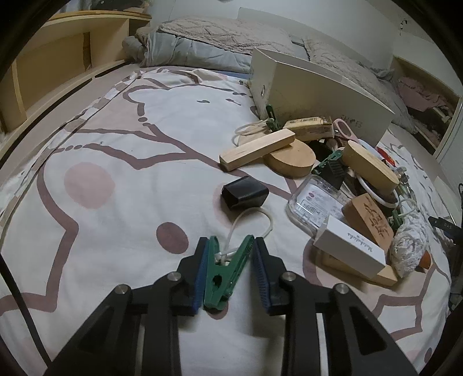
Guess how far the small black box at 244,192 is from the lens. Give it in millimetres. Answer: 135 millimetres.
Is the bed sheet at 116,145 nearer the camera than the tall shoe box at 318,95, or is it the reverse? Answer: The bed sheet.
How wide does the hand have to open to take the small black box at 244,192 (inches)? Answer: 1.4 inches.
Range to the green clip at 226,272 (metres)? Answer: 0.099 metres.
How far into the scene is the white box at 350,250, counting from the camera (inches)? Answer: 4.1 inches.
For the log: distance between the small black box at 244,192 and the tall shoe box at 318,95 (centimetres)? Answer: 24.0 centimetres.
